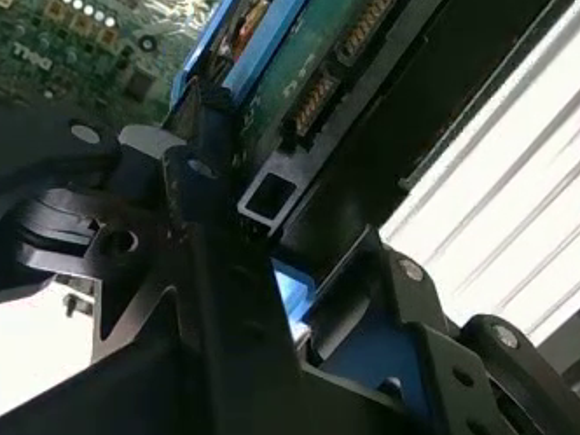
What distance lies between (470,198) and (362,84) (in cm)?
43.0

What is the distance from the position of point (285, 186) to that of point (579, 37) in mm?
403

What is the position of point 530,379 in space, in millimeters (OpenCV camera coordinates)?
(37, 25, 113)

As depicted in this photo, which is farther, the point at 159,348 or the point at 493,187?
the point at 493,187

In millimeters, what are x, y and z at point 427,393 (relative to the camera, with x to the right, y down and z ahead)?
(17, 22, 91)

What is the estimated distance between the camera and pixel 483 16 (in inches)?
4.61

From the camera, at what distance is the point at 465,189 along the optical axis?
0.531 m

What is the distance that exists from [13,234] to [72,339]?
531 mm

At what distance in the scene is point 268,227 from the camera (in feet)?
0.445

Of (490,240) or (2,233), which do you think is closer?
(2,233)

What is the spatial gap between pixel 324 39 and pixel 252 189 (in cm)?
3.1

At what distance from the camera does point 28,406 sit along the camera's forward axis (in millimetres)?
67

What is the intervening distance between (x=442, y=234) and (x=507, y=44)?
44.4 centimetres

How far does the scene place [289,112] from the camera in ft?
0.420

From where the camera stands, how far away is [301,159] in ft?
0.425

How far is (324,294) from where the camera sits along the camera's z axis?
131mm

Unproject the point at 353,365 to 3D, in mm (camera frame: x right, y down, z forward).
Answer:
(10, 24, 115)

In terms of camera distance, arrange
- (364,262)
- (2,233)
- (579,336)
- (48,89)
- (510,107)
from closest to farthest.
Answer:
1. (2,233)
2. (364,262)
3. (48,89)
4. (510,107)
5. (579,336)

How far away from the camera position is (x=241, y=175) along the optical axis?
5.31 inches

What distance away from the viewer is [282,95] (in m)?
0.135

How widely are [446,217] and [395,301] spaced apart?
0.442 meters

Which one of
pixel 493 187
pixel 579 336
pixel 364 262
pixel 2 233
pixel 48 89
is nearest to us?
pixel 2 233

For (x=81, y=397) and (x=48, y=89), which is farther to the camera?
(x=48, y=89)
